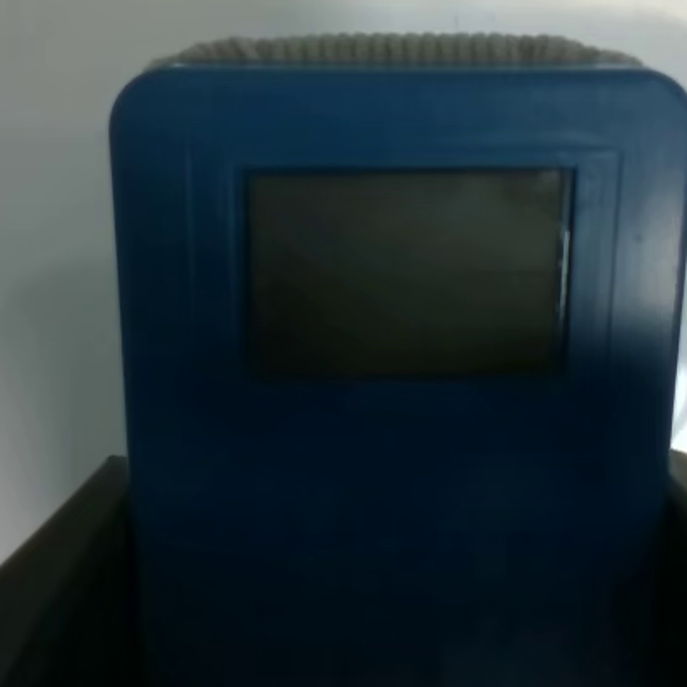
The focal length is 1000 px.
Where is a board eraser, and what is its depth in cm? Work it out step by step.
Location: (404, 381)
Edges: (125, 373), (674, 373)
Apparent size = 674 − 125 = 549 px
True size ≈ 5.7 cm
Distance = focal length × true size ÷ apparent size = 1000 × 5.7 ÷ 549 = 10.4 cm
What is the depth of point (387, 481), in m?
0.106
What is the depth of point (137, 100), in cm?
9.7
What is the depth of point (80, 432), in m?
0.181
